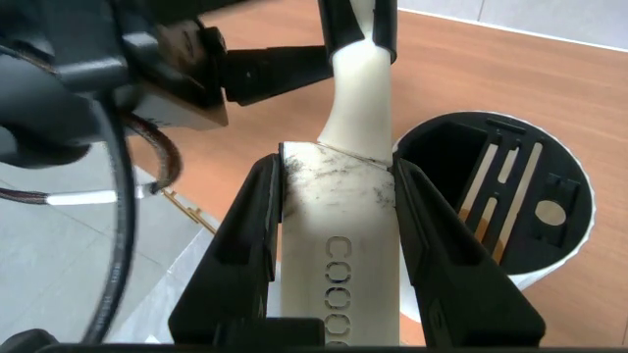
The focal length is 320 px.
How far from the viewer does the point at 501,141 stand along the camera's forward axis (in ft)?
0.930

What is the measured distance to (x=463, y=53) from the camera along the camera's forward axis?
65.3 cm

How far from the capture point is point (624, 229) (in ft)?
1.339

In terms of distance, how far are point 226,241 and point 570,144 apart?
58.3 cm

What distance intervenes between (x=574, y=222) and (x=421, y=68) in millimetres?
486

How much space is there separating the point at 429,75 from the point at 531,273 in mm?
497

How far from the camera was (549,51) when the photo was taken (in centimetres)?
60.1

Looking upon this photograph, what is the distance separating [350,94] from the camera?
0.134 m

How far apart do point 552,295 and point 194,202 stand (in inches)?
21.02

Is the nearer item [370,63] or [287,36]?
[370,63]

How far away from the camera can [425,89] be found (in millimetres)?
613

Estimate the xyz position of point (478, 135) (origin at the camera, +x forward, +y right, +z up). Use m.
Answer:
(0.292, 0.152, 0.037)

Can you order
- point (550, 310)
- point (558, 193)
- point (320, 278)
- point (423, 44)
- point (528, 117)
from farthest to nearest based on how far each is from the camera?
point (423, 44) > point (528, 117) > point (550, 310) > point (558, 193) > point (320, 278)

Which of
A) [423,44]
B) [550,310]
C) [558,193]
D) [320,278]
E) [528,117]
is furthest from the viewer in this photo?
[423,44]

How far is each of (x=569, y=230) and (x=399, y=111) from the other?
39.2 centimetres

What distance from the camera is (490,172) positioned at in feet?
0.889

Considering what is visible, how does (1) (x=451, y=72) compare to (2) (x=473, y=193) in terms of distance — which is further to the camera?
(1) (x=451, y=72)

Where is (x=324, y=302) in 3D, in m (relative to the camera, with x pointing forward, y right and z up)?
(0.119, 0.004, -0.047)

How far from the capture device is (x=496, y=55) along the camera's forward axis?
2.070 feet

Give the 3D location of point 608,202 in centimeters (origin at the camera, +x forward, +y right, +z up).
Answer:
(43.1, 40.4, -3.6)

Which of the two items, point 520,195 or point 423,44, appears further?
point 423,44

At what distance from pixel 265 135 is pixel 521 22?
1.775 ft

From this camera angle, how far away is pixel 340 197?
0.409 ft
